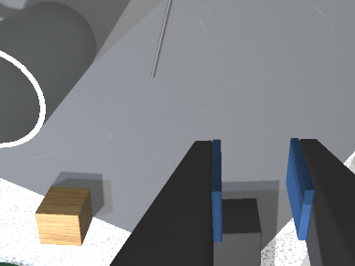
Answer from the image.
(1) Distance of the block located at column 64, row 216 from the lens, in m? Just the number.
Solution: 0.385
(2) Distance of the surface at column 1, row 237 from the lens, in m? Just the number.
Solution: 0.465
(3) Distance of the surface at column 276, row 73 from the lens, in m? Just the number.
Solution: 0.335
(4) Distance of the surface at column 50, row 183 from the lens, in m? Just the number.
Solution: 0.419
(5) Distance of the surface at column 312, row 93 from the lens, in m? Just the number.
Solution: 0.342
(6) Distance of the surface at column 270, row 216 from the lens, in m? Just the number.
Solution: 0.422
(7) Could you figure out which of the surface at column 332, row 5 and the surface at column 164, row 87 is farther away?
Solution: surface at column 164, row 87
